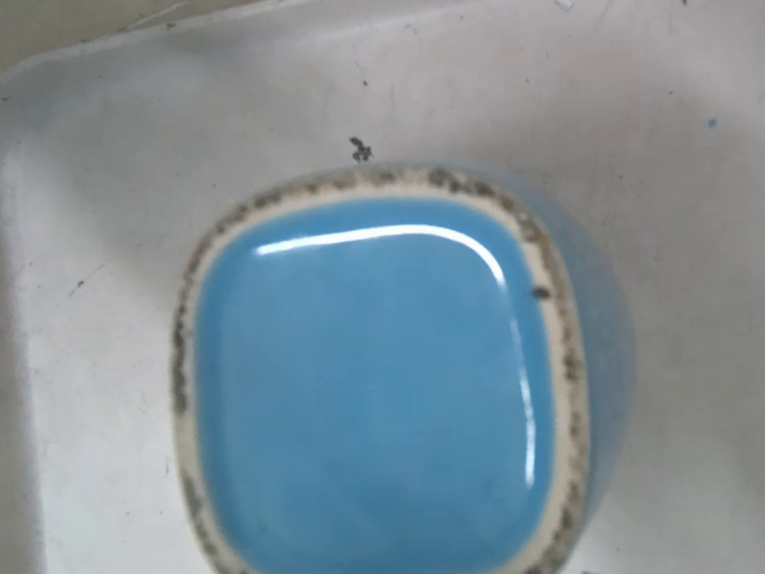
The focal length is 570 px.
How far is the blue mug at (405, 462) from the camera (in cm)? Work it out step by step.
True span ~ 4.9 cm
Edge pixels: (177, 469), (591, 457)
Span in the image = sqrt((591 - 177)**2 + (469 - 457)**2) = 414 px
Depth = focal length * true span / span in the image = 570 * 4.9 / 414 = 6.7 cm
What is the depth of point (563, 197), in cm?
16.7
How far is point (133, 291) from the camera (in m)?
0.184
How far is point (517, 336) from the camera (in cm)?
6.3
